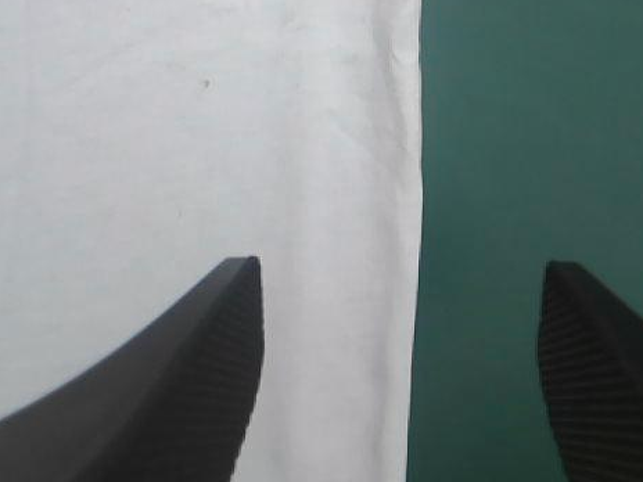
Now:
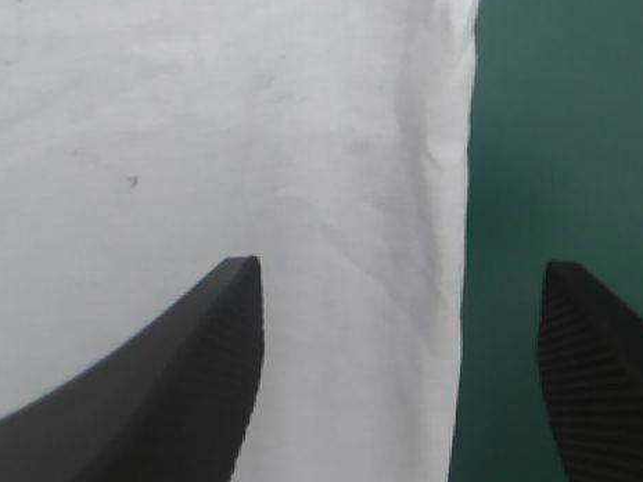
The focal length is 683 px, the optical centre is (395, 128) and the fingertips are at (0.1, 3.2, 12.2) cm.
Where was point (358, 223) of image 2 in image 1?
[351, 108]
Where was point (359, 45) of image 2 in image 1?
out of view
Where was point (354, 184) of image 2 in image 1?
[348, 82]
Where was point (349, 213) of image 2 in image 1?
[345, 101]
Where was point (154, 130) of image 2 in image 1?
[220, 50]
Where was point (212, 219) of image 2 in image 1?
[257, 107]
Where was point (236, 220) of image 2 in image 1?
[273, 107]
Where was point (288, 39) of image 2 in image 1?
out of view
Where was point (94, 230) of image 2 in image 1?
[182, 115]
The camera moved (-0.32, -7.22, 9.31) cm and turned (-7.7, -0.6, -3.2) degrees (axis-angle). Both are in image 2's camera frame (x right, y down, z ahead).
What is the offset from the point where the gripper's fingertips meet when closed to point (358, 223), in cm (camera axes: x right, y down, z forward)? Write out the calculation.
Same point in image 1: (351, 108)
Lens distortion: small
With the camera's turn undone = (351, 108) rotated by (7.7, 0.6, 3.2) degrees = (361, 13)
Disparity in y = 13 - 223 = -210 px
Pixels from centre = 13 - 128 = -115 px
Depth = (focal length * move down - pixels from centre * move ahead) / disparity = (683 * (-7.22) - (-115) * 9.31) / (-210) = (-4931.26 - (-1070.65)) / (-210) = -3860.61 / (-210) = 18.4 cm
Right of the camera = (x - centre x) * depth / focal length = (358 - 395) * 18.4 / 683 = -1.0 cm
Down from the camera = (y - centre y) * depth / focal length = (223 - 128) * 18.4 / 683 = 2.6 cm
Offset = (right, down, depth) - fingertips = (-1.0, 2.6, 18.4) - (0.1, 3.2, 12.2) = (-1.1, -0.6, 6.2) cm
Would the fingertips close on that exact spot? no
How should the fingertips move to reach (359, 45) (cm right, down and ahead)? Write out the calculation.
Same point in image 1: out of view, so can't triangulate
Depth: about 17.8 cm
Right of the camera = (x - centre x) * depth / focal length = (359 - 395) * 17.8 / 683 = -0.9 cm
Down from the camera = (y - centre y) * depth / focal length = (45 - 128) * 17.8 / 683 = -2.2 cm
Offset = (right, down, depth) - fingertips = (-0.9, -2.2, 17.8) - (0.1, 3.2, 12.2) = (-1.0, -5.4, 5.6) cm
Would the fingertips close on that exact spot? no
